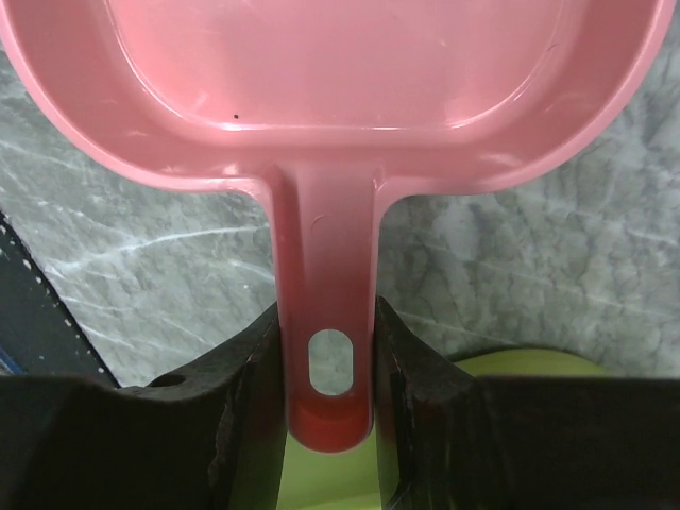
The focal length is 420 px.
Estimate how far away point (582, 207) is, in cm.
15.5
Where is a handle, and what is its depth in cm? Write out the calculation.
Location: (324, 218)
Edge pixels: (280, 312), (374, 304)
Span in the image = √((374 − 280)² + (312 − 304)²) = 94 px
True span ≈ 2.6 cm
Distance = focal length × true span ÷ span in the image = 420 × 2.6 ÷ 94 = 11.6 cm
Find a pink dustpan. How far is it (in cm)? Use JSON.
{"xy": [329, 111], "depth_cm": 12.1}
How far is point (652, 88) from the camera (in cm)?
12.9
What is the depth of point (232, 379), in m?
0.08
